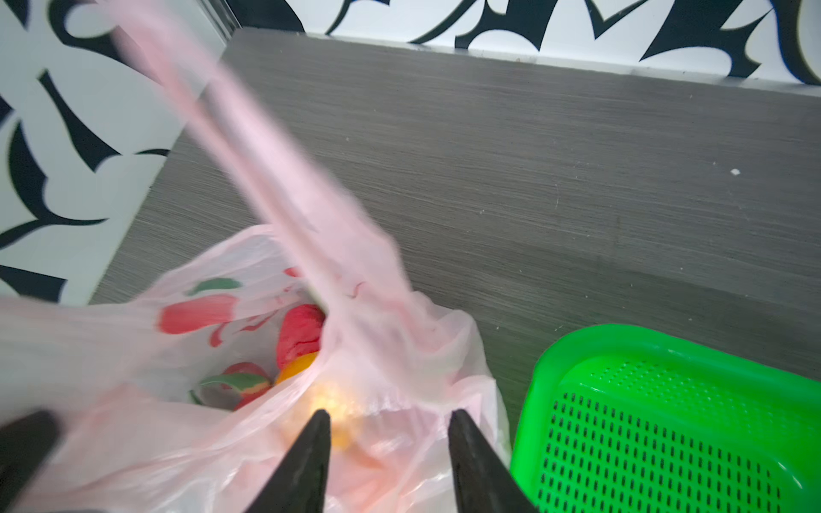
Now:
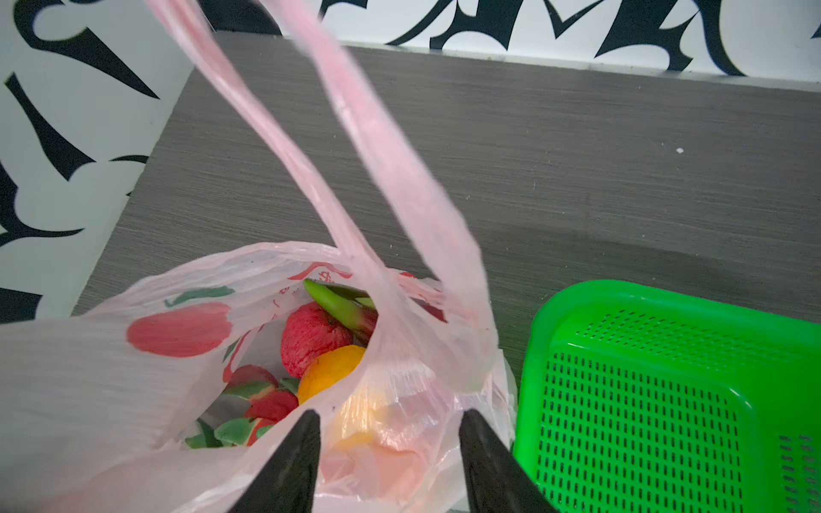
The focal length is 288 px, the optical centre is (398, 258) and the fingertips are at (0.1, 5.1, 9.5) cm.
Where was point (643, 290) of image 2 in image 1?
[671, 341]
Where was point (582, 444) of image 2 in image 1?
[587, 499]
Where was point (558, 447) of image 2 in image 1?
[560, 499]
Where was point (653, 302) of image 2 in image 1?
[682, 357]
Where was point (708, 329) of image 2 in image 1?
[751, 395]
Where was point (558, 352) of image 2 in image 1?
[568, 392]
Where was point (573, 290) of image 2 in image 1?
[588, 332]
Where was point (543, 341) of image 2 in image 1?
[550, 380]
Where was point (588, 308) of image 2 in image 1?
[604, 353]
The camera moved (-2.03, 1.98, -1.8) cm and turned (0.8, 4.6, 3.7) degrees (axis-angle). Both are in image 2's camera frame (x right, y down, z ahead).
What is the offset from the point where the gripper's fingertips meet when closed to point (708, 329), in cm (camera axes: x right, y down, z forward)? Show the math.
In image 1: (751, 395)
Lens distortion: small, but non-square pixels can throw off triangulation
Depth by eye: about 21.5 cm
Right of the camera: about 23.3 cm
Down from the camera: about 5.0 cm
From the fingertips = (right, down, depth) - fingertips = (23.3, 5.0, 21.5) - (0.1, 5.1, 9.5) = (23.2, -0.1, 12.0) cm
Between the fingers? no
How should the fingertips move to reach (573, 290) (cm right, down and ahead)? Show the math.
In image 1: (588, 332)
Lens distortion: small
With the camera's turn undone = (588, 332) rotated by (-0.8, -4.6, -3.7) degrees = (561, 321)
Disparity in y = 321 - 290 = 31 px
Pixels from centre = 321 - 258 = 63 px
Depth = (focal length * move down - pixels from centre * move ahead) / disparity = (288 * 1.98 - 63 * (-1.8)) / 31 = (570.24 - (-113.4)) / 31 = 683.64 / 31 = 22.1 cm
Right of the camera = (x - centre x) * depth / focal length = (573 - 398) * 22.1 / 288 = 13.4 cm
Down from the camera = (y - centre y) * depth / focal length = (290 - 258) * 22.1 / 288 = 2.5 cm
From the fingertips = (right, down, depth) - fingertips = (13.4, 2.5, 22.1) - (0.1, 5.1, 9.5) = (13.3, -2.6, 12.6) cm
Between the fingers? no
